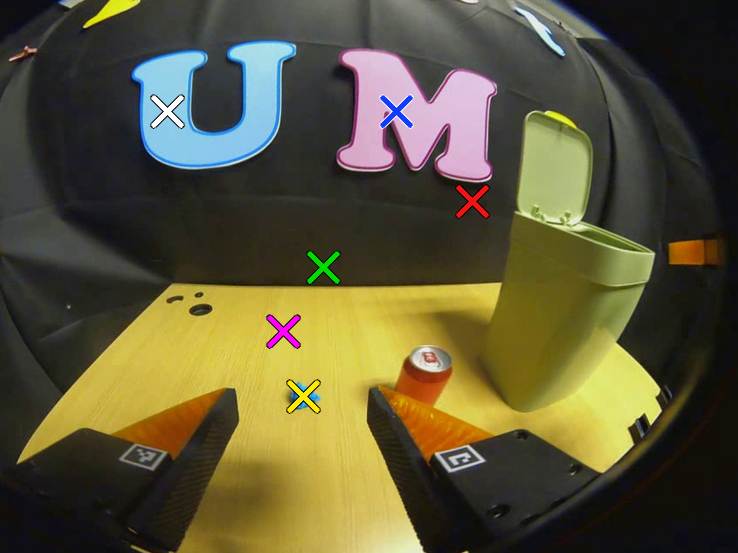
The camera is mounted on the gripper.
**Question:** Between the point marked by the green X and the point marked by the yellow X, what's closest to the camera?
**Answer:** The point marked by the yellow X.

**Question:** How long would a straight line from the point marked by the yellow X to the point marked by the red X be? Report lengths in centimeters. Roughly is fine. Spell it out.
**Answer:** Fifty-six centimetres.

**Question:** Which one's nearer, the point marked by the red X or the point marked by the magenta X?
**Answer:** The point marked by the magenta X.

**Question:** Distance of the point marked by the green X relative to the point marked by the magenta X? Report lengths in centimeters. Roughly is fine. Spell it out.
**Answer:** Twenty centimetres.

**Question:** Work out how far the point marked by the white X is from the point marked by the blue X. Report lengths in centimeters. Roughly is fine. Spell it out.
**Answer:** Forty-five centimetres.

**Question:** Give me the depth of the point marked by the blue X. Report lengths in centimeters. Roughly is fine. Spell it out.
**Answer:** Forty-six centimetres.

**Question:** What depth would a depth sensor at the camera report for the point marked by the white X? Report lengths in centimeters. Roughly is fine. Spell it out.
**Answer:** Thirty-three centimetres.

